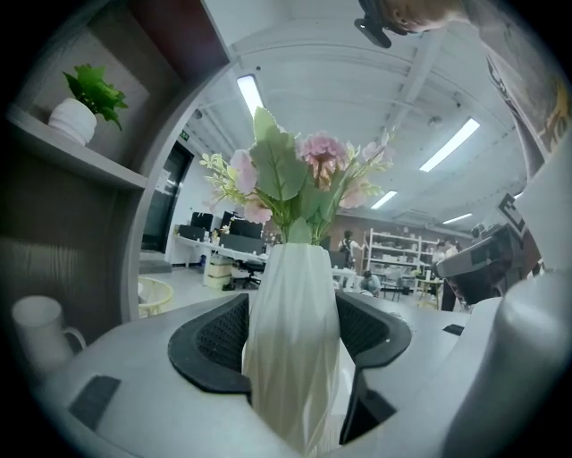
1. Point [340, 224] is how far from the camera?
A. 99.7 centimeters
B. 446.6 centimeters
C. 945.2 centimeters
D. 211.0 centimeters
B. 446.6 centimeters
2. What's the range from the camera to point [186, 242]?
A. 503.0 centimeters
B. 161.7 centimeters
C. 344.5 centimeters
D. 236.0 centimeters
D. 236.0 centimeters
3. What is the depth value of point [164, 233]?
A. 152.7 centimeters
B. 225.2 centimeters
B. 225.2 centimeters
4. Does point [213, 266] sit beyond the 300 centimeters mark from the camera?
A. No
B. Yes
A. No
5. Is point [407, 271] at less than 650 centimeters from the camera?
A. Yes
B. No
A. Yes
